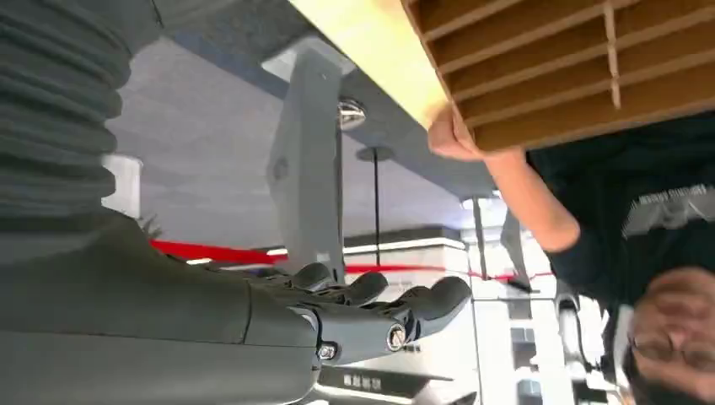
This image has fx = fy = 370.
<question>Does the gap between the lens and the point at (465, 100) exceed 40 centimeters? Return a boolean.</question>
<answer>False</answer>
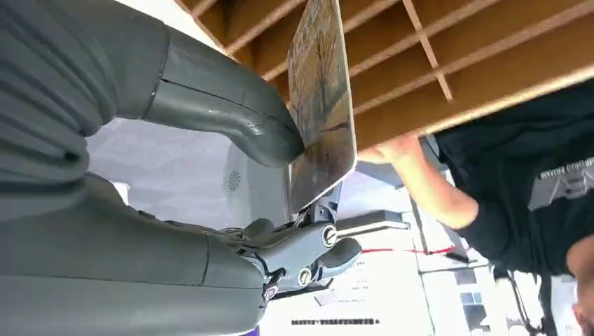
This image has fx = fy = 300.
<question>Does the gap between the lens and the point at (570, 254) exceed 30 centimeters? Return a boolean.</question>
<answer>True</answer>
